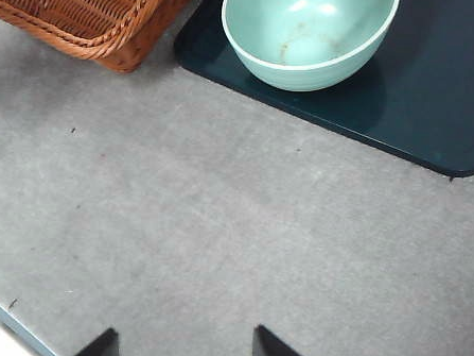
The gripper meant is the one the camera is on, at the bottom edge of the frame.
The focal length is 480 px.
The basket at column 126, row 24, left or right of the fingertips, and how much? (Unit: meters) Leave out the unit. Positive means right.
-0.044

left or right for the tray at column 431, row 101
right

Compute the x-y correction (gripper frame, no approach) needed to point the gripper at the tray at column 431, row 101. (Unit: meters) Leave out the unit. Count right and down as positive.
[0.176, -0.032]

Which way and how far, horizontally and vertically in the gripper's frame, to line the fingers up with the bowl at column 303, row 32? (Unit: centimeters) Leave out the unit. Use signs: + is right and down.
[9.7, -7.9]

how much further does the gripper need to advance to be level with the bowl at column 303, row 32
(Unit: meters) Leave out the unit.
0.313

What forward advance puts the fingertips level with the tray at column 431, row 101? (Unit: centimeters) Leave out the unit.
24.7

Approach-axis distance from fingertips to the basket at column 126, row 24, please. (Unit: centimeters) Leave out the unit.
29.9

